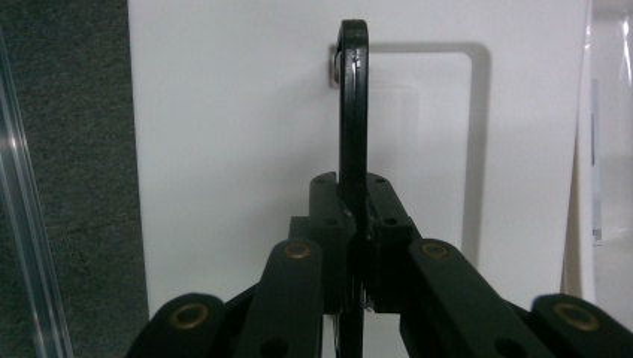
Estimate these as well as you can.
When the surface at column 32, row 255 and the surface at column 344, row 276 are compared by distance to the camera, the closer is the surface at column 344, row 276.
For the surface at column 88, row 123 versus the surface at column 336, row 196, closer to the camera is the surface at column 336, row 196.
The segment joining the surface at column 32, row 255 and the surface at column 32, row 193 has a length of 176 millimeters.
The surface at column 32, row 193 has a depth from the camera of 884 millimeters.
The surface at column 369, row 203 is at a depth of 92 millimeters.
The depth of the surface at column 318, row 239 is 80 millimeters.
